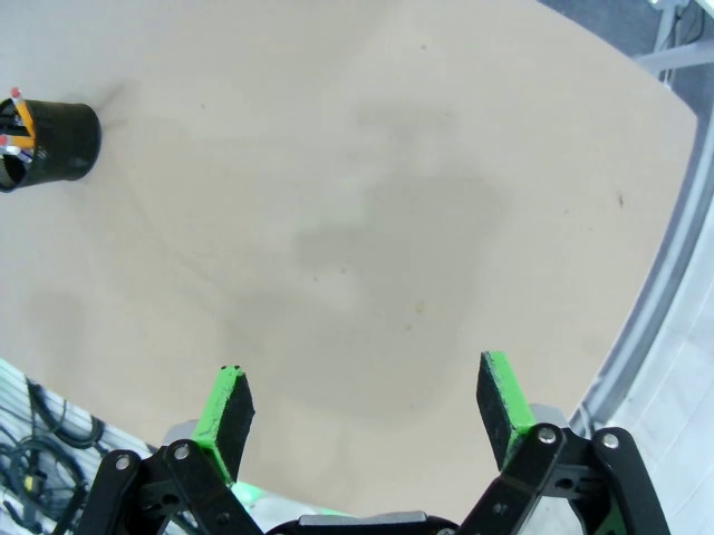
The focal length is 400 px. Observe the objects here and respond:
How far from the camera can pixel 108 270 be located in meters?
0.358

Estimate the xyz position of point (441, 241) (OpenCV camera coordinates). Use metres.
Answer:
(0.072, -0.030, 0.347)

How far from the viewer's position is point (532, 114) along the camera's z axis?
0.316 m

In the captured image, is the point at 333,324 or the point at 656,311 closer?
the point at 333,324

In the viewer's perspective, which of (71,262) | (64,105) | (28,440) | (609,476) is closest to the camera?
(609,476)

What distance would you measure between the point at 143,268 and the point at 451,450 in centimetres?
37.1

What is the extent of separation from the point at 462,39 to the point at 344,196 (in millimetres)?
174

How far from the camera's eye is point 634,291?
0.358 metres

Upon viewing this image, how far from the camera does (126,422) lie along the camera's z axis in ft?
1.340

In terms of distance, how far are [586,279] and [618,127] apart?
15.3 cm

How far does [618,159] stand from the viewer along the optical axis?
1.060 ft

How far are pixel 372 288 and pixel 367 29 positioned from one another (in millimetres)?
227

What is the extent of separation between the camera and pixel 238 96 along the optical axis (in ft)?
1.038

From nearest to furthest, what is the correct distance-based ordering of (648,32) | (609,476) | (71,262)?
(609,476), (71,262), (648,32)

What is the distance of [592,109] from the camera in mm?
312

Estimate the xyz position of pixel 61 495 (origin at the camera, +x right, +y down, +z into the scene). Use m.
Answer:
(-0.643, 0.478, 0.615)

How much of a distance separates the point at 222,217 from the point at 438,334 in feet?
0.735

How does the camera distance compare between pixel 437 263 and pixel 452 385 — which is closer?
pixel 437 263

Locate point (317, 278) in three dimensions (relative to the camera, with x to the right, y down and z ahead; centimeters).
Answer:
(-3.6, 0.2, 35.7)

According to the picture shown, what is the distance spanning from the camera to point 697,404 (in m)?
0.874

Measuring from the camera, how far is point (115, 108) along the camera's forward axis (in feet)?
1.039

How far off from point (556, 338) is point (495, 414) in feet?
1.011

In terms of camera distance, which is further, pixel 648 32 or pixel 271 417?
pixel 648 32
